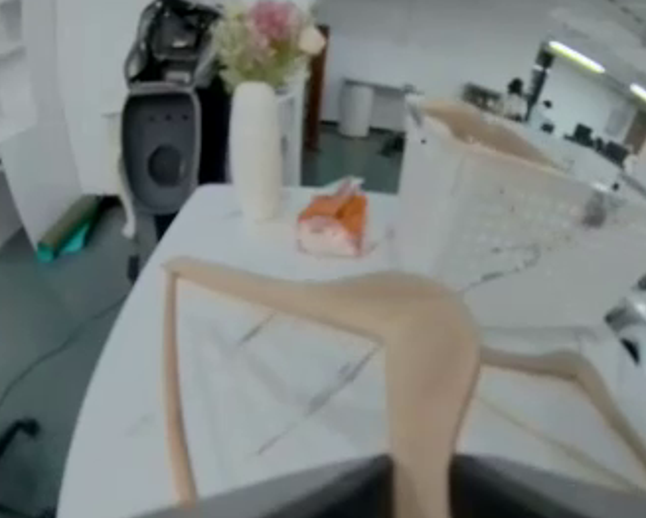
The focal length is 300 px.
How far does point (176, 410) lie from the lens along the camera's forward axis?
0.257 m

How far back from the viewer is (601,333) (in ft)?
1.025

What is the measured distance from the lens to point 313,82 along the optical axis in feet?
9.960

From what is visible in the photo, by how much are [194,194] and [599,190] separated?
0.622 meters

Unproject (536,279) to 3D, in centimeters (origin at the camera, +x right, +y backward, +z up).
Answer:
(22.8, -26.7, -1.6)

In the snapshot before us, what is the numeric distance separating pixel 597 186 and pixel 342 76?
431.5cm

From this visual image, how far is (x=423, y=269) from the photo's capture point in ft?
0.945

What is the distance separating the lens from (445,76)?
12.171 feet

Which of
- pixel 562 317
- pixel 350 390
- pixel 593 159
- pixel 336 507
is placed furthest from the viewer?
pixel 593 159

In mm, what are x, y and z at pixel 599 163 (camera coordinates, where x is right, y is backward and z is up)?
(440, -356, 187)

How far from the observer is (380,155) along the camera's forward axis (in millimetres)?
3464

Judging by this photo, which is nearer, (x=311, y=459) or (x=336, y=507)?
(x=336, y=507)

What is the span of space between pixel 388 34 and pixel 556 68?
320.2cm

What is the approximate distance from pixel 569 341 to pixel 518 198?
0.257 m

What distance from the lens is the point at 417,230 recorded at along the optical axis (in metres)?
0.319

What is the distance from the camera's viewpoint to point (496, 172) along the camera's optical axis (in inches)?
7.92

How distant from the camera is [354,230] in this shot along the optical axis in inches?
17.23

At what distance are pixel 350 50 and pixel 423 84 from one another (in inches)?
42.35

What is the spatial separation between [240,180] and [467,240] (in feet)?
1.170

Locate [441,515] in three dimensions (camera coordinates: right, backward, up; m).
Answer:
(0.035, -0.074, -0.088)

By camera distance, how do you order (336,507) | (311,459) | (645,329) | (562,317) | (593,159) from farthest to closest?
1. (645,329)
2. (593,159)
3. (562,317)
4. (311,459)
5. (336,507)

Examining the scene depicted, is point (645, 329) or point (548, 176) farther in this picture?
point (645, 329)

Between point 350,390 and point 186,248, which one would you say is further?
point 186,248
